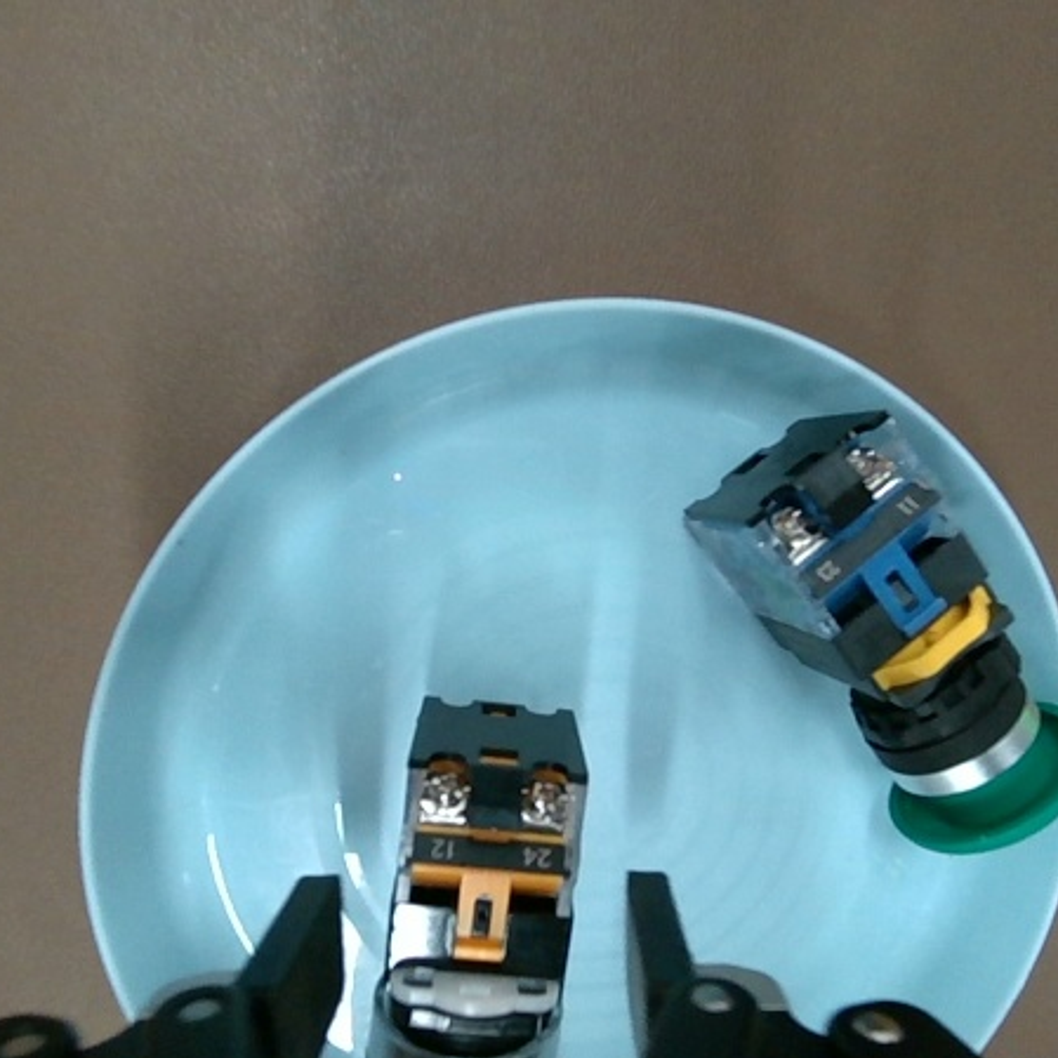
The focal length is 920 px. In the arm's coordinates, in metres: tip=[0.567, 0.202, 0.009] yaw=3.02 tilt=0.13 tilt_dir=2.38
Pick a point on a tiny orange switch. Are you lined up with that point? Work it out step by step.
Tiny orange switch: pixel (486, 884)
Spot straight below the gripper: (484, 921)
Error right in the image ≈ 0.000 m
Error up in the image ≈ 0.019 m
Image right, in the arm's axes = (cos(yaw), sin(yaw)) = (cos(3.02), sin(3.02)) = (-0.993, 0.121)
Image up, in the arm's axes = (-sin(yaw), cos(yaw)) = (-0.121, -0.993)
Move = error right * image right + error up * image up = 0.000 * (-0.993, 0.121) + 0.019 * (-0.121, -0.993) = (-0.002, -0.019) m
Goal = tip + move = (0.567, 0.202) + (-0.002, -0.019) = (0.565, 0.183) m
Length of the move = sqrt((-0.002)^2 + (-0.019)^2) = 0.019 m
Lined up (within 0.02 m)? 0.019 < 0.02, so yes
